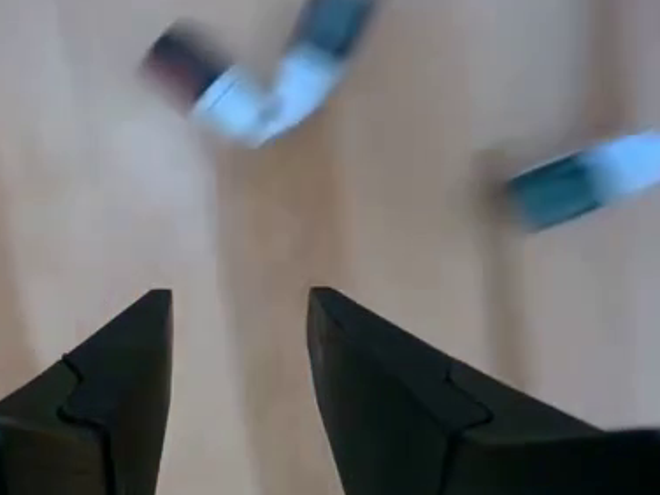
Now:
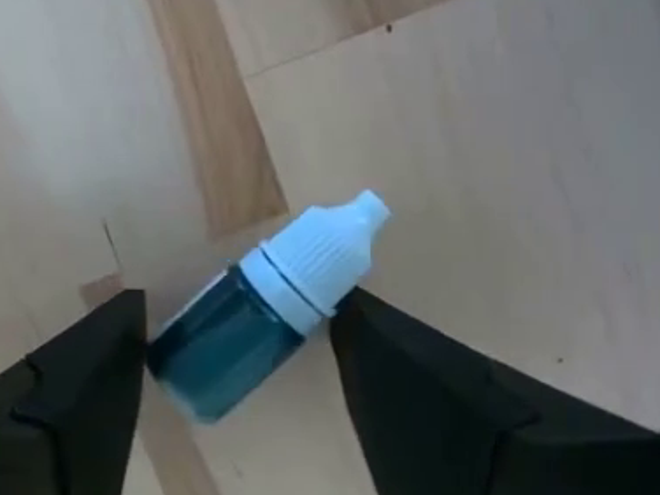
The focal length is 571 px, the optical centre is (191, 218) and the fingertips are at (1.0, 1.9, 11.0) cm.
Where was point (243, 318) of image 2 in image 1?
[577, 182]
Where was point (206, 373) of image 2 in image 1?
[547, 206]
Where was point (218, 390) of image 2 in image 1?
[544, 215]
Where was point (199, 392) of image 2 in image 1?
[533, 212]
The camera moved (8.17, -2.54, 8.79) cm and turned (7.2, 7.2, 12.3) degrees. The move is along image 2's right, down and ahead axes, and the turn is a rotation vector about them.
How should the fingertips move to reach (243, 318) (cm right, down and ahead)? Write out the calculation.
Match in image 1: (577, 182)
Lens distortion: small
With the camera's turn undone = (577, 182) rotated by (-7.2, -7.2, -12.3) degrees = (471, 186)
Parallax in x = 471 - 243 = 228 px
Pixels from centre = 471 - 191 = 280 px
Depth = (focal length * move right - pixels from centre * move ahead) / parallax = (571 * 8.17 - 280 * 8.79) / 228 = (4665.07 - 2461.2) / 228 = 2203.87 / 228 = 9.7 cm
Right of the camera = (x - centre x) * depth / focal length = (243 - 191) * 9.7 / 571 = 0.9 cm
Down from the camera = (y - centre y) * depth / focal length = (318 - 218) * 9.7 / 571 = 1.7 cm
Offset = (right, down, depth) - fingertips = (0.9, 1.7, 9.7) - (1.0, 1.9, 11.0) = (-0.1, -0.2, -1.3) cm
Between the fingers? yes
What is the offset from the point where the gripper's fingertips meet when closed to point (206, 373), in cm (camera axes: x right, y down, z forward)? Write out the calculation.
Match in image 1: (547, 206)
Lens distortion: small
With the camera's turn undone = (547, 206) rotated by (-7.2, -7.2, -12.3) degrees = (451, 213)
Parallax in x = 451 - 206 = 245 px
Pixels from centre = 451 - 191 = 260 px
Depth = (focal length * move right - pixels from centre * move ahead) / parallax = (571 * 8.17 - 260 * 8.79) / 245 = (4665.07 - 2285.4) / 245 = 2379.67 / 245 = 9.7 cm
Right of the camera = (x - centre x) * depth / focal length = (206 - 191) * 9.7 / 571 = 0.3 cm
Down from the camera = (y - centre y) * depth / focal length = (373 - 218) * 9.7 / 571 = 2.6 cm
Offset = (right, down, depth) - fingertips = (0.3, 2.6, 9.7) - (1.0, 1.9, 11.0) = (-0.7, 0.7, -1.3) cm
Between the fingers? yes
